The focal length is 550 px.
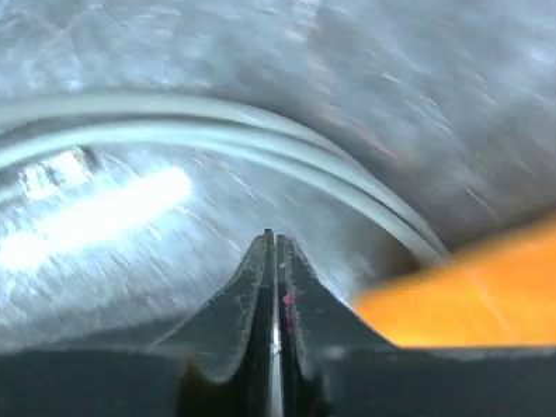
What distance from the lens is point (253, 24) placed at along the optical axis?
191mm

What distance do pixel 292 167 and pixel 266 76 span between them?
0.04 meters

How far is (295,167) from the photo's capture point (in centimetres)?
21.1

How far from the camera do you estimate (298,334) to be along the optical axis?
3.30 inches

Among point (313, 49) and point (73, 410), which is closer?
point (73, 410)

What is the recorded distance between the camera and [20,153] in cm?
20.2

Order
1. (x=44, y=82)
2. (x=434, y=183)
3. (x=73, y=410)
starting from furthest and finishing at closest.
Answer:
(x=434, y=183) > (x=44, y=82) > (x=73, y=410)

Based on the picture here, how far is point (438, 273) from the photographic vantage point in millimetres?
214

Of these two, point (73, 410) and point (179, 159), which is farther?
point (179, 159)

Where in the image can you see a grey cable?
[187, 138]

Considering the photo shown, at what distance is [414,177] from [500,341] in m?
0.07

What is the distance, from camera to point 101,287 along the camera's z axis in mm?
223

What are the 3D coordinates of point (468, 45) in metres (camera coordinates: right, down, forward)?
(0.070, -0.060, 0.198)

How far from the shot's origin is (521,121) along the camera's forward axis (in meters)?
0.21

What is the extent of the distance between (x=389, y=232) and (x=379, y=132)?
0.04 m

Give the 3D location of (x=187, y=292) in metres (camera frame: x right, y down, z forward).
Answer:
(-0.037, 0.034, 0.227)

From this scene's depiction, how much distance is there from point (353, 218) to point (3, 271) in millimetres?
140

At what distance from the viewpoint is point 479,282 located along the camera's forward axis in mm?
201
